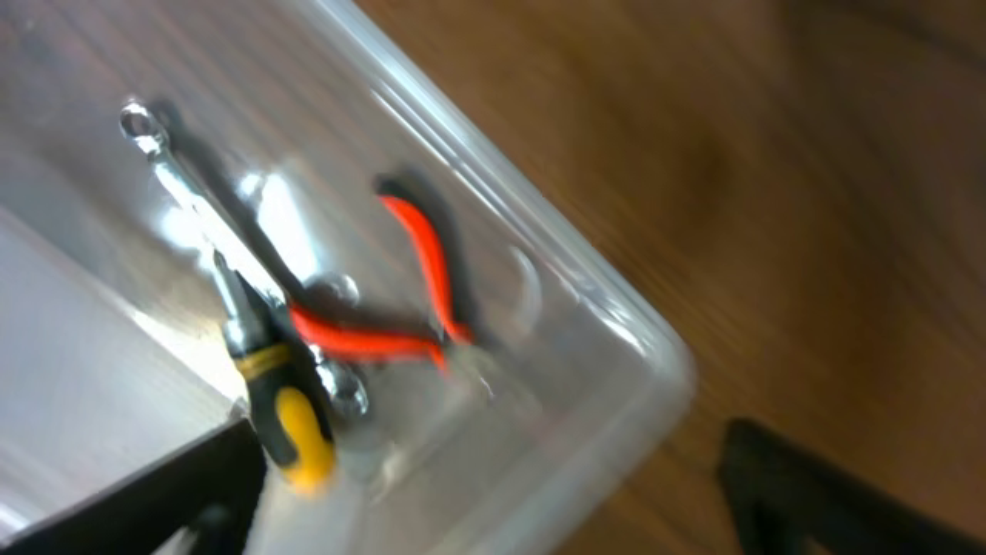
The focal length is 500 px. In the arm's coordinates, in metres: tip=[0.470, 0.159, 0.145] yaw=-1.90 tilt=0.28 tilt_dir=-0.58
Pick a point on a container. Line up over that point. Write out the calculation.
Container: pixel (484, 464)
Where the gripper would land: (467, 295)
Error right in the picture ≈ 0.010 m
Error up in the picture ≈ -0.093 m
Picture right, in the arm's axes = (cos(yaw), sin(yaw)) = (cos(-1.90), sin(-1.90)) = (-0.323, -0.946)
Picture up, in the arm's axes = (-sin(yaw), cos(yaw)) = (0.946, -0.323)
Move = error right × picture right + error up × picture up = 0.010 × (-0.323, -0.946) + (-0.093) × (0.946, -0.323) = (-0.091, 0.021) m
New position = tip + move = (0.470, 0.159) + (-0.091, 0.021) = (0.379, 0.180) m
Distance to move = √((-0.091)² + 0.021²) = 0.093 m
Already lined up (within 0.02 m)? 0.093 ≥ 0.02, so no
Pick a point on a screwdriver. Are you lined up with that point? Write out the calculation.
Screwdriver: pixel (282, 387)
Where the gripper would land: (467, 295)
Error right in the picture ≈ -0.084 m
Error up in the picture ≈ -0.037 m
Picture right, in the arm's axes = (cos(yaw), sin(yaw)) = (cos(-1.90), sin(-1.90)) = (-0.323, -0.946)
Picture up, in the arm's axes = (-sin(yaw), cos(yaw)) = (0.946, -0.323)
Move = error right × picture right + error up × picture up = -0.084 × (-0.323, -0.946) + (-0.037) × (0.946, -0.323) = (-0.008, 0.091) m
New position = tip + move = (0.470, 0.159) + (-0.008, 0.091) = (0.462, 0.250) m
Distance to move = √((-0.008)² + 0.091²) = 0.091 m
Lined up (within 0.02 m)? 0.091 ≥ 0.02, so no
